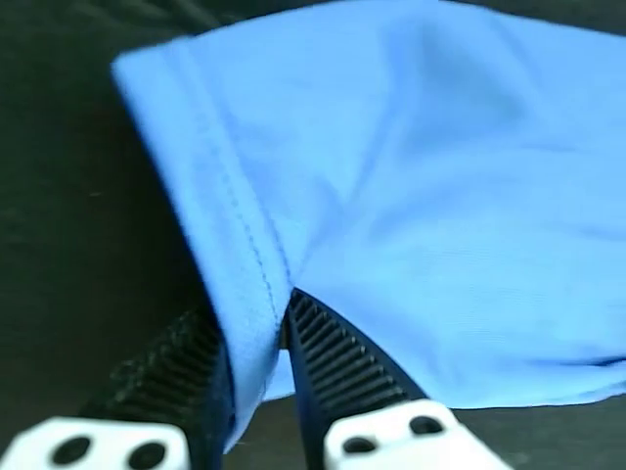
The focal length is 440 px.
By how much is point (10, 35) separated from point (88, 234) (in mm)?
72

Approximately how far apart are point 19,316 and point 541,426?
0.240 meters

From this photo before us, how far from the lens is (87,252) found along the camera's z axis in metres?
0.170

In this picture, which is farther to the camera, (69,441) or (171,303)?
(171,303)

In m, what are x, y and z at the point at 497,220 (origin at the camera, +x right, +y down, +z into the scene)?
(0.068, -0.004, 0.163)

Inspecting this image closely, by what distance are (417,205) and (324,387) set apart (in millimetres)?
84

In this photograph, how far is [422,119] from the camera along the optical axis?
0.499ft

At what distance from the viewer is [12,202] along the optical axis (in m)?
0.166

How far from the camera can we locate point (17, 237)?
170mm

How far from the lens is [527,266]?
0.563 feet

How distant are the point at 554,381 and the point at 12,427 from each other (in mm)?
236

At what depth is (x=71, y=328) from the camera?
18.1 centimetres

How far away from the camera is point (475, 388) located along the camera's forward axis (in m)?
0.177

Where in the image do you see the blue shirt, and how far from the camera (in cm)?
(422, 186), 15.5 cm

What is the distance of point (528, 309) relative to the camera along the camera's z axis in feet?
0.574

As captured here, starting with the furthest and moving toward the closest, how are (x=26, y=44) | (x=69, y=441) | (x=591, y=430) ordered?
(x=591, y=430) → (x=26, y=44) → (x=69, y=441)

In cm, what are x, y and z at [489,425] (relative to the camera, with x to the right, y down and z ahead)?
(8.5, 9.3, 21.3)
